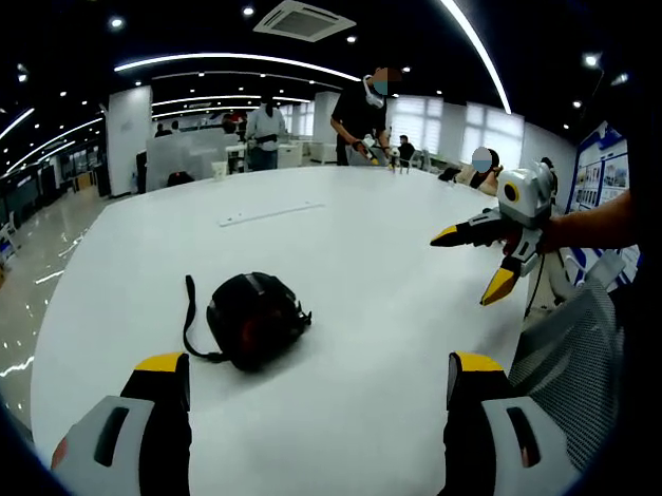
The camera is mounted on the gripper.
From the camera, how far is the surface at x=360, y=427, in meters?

Approx. 0.151 m.

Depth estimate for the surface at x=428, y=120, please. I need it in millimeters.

Approx. 4886 mm.

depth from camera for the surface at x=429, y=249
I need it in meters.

Approx. 0.469 m.

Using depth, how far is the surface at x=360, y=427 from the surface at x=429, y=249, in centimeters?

Approx. 40.3 cm.

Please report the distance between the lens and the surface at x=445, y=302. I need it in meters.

Approx. 0.312 m.

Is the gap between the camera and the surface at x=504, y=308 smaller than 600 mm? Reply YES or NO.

YES.

